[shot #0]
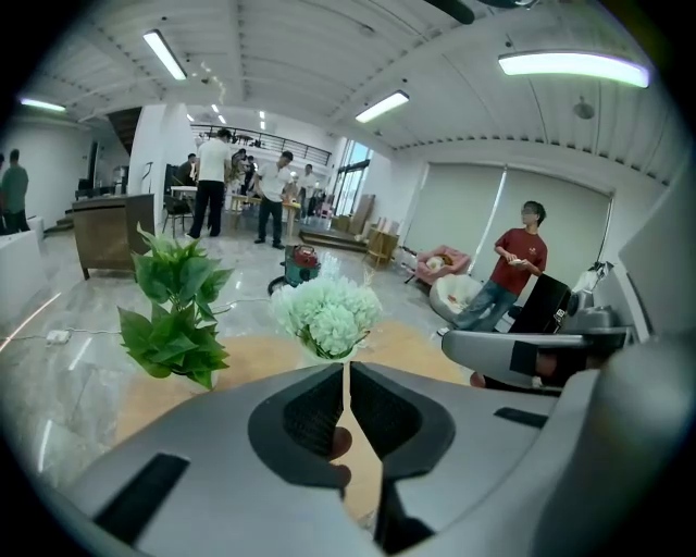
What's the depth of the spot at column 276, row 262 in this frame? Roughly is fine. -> 2.1 m.
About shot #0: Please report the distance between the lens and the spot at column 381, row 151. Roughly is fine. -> 3.4 m.
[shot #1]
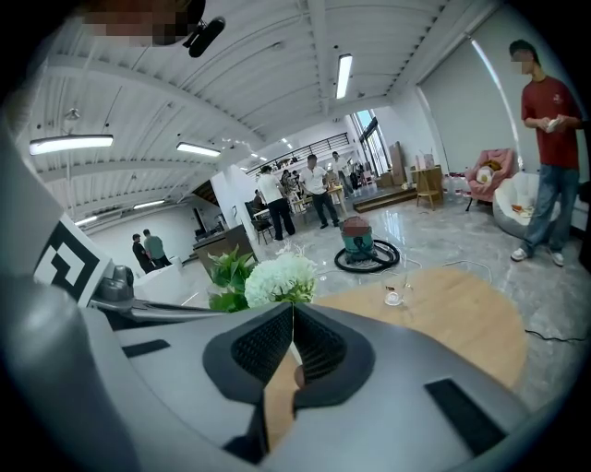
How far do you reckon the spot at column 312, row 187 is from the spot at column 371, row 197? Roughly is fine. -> 1.7 m.
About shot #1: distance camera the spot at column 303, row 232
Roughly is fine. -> 3.2 m.
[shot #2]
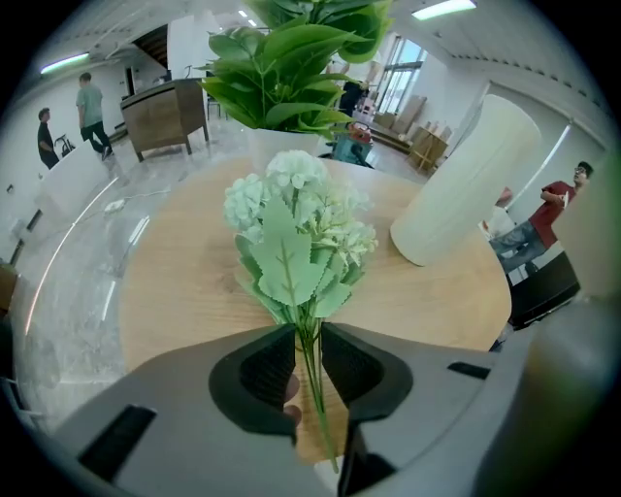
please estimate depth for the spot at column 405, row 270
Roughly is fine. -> 0.2 m.
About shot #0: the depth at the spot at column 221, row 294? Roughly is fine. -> 1.2 m.
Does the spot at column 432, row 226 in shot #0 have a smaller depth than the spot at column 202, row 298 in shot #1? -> Nope.
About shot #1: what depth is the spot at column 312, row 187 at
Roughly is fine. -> 2.7 m.
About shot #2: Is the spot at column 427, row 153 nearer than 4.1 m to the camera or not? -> Yep.
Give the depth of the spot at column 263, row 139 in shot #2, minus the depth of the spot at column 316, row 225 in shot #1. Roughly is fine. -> -3.2 m.
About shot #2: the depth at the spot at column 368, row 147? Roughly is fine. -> 1.1 m.
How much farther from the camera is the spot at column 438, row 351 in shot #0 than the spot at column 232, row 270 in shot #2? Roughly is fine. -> 0.5 m.
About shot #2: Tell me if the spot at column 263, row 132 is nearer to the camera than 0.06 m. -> Nope.
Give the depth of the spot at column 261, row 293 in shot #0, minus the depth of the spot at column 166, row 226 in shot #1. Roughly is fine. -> -2.8 m.
